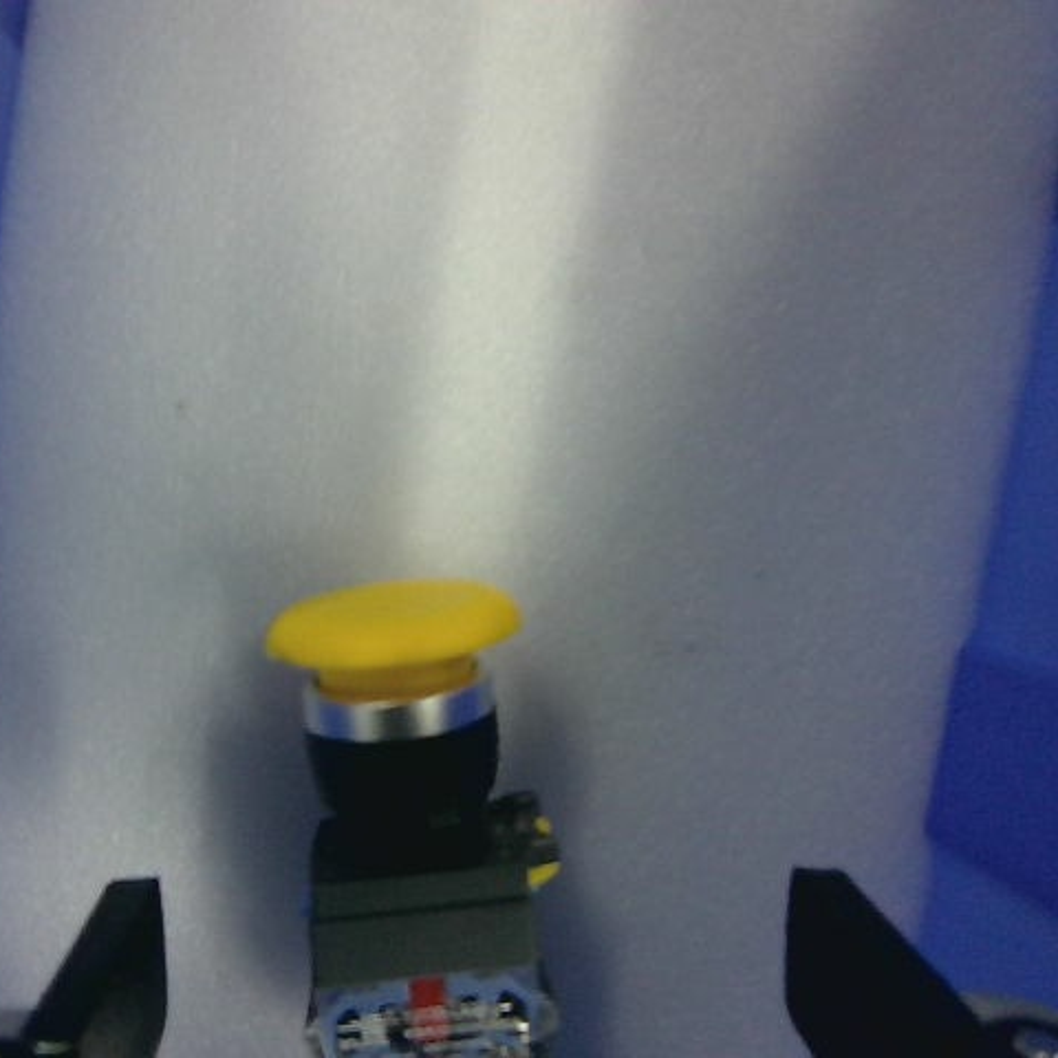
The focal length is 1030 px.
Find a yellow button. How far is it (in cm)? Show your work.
Pixel: (397, 638)
Edges: (267, 649), (513, 630)
Span in the image = √((513 − 267)² + (649 − 630)²) = 247 px
Physical span ≈ 3.9 cm
Depth = focal length × physical span ÷ span in the image = 1030 × 3.9 ÷ 247 = 16.3 cm
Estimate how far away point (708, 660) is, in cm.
17.7
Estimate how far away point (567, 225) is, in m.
0.173
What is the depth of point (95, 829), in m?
0.178
